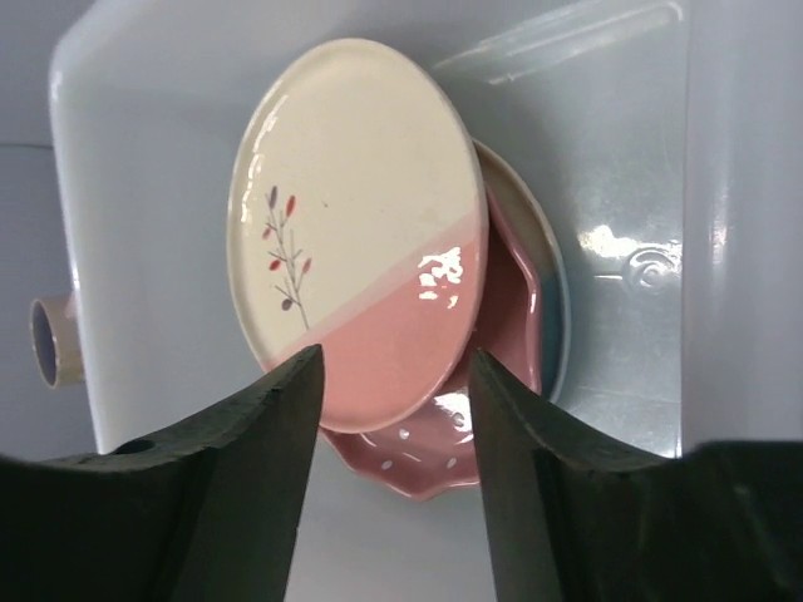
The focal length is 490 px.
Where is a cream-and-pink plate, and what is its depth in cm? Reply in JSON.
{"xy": [358, 210], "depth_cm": 25.7}
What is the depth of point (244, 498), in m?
0.084
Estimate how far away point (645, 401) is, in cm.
21.7
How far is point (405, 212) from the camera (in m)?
0.235
